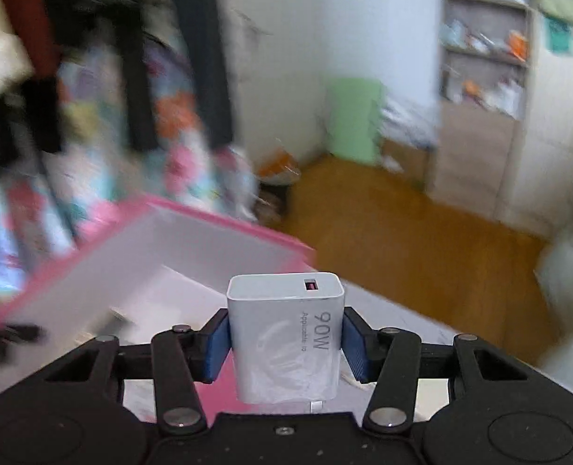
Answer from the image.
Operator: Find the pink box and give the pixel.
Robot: (139, 251)
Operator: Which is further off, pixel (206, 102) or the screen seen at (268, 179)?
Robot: I can't tell, because I don't see any screen.
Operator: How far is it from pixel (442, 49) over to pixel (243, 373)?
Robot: 7 feet.
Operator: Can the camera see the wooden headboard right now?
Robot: Nope.
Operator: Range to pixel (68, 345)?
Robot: 1 foot.
